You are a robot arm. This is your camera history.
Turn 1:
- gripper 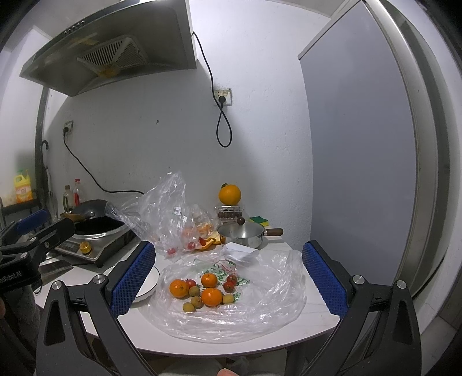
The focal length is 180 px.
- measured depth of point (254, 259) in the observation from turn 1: 415 mm
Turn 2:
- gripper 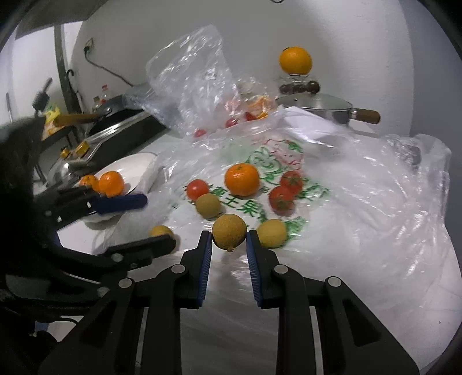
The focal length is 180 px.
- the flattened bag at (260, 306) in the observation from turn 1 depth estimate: 290 mm
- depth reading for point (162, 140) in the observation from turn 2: 455 mm
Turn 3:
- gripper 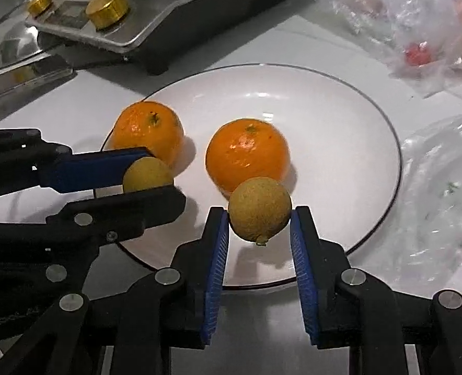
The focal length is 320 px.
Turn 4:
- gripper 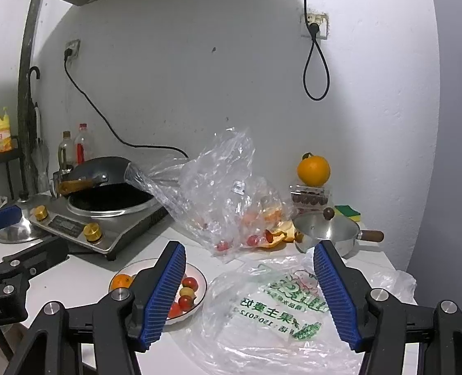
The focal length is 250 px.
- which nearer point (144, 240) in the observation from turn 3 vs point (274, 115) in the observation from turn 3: point (144, 240) in the observation from turn 3
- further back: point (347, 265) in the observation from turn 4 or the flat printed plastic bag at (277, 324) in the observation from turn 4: point (347, 265) in the observation from turn 4
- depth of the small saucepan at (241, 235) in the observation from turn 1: 578 mm
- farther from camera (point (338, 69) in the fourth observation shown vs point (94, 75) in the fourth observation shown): point (94, 75) in the fourth observation shown
